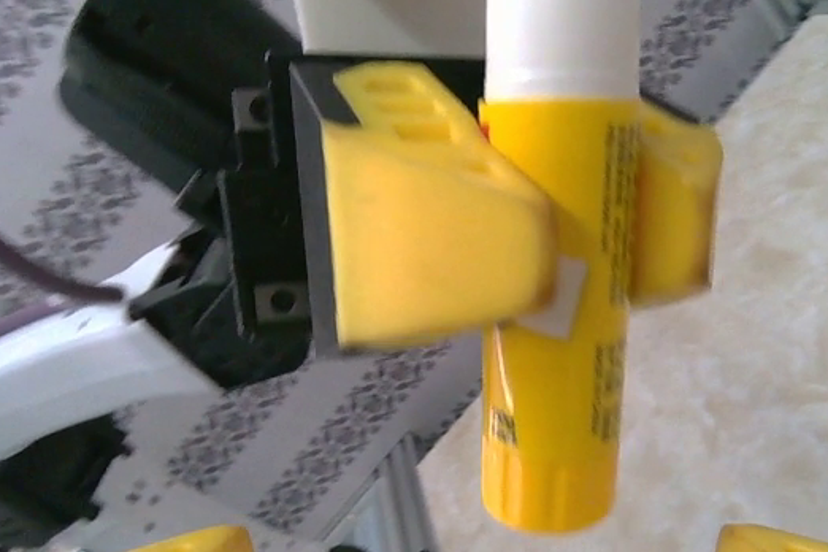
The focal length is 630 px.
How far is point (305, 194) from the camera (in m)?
0.116
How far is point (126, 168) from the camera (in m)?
0.652
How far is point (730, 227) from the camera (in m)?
0.602
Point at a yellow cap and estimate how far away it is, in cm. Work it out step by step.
Location: (532, 495)
Edges: (482, 484), (614, 497)
Size in pixels = sqrt((614 - 482)^2 + (497 - 484)^2) = 133 px
Actual size ≈ 2.3 cm
Distance = focal length * actual size / size in pixels = 630 * 2.3 / 133 = 10.9 cm
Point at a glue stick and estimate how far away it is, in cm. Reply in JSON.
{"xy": [560, 108], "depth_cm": 8.8}
